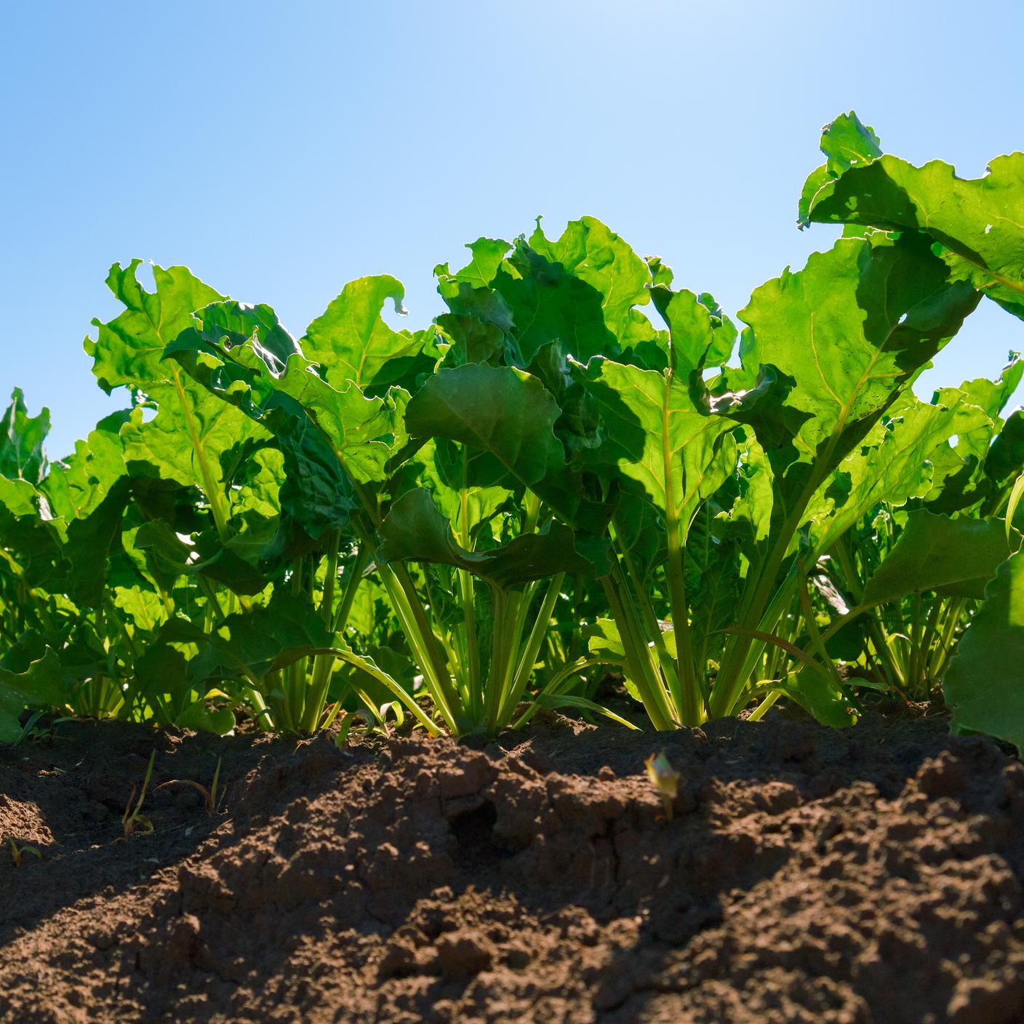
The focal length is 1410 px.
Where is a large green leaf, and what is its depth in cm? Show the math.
Position in the image: (846, 348)
Edges: (776, 513), (920, 238)
Span in the image = sqrt((920 - 776)^2 + (513 - 238)^2) = 310 px
Physical span: about 21.0 cm
Depth = focal length * physical span / span in the image = 1410 * 21.0 / 310 = 95.5 cm
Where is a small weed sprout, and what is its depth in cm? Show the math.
Position in the image: (137, 814)
Edges: (130, 835), (153, 750)
Span in the image = sqrt((153 - 130)^2 + (835 - 750)^2) = 88 px
Physical span: about 6.3 cm
Depth = focal length * physical span / span in the image = 1410 * 6.3 / 88 = 100.9 cm
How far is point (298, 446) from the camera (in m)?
1.072
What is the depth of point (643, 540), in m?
1.037
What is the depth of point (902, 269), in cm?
93.2
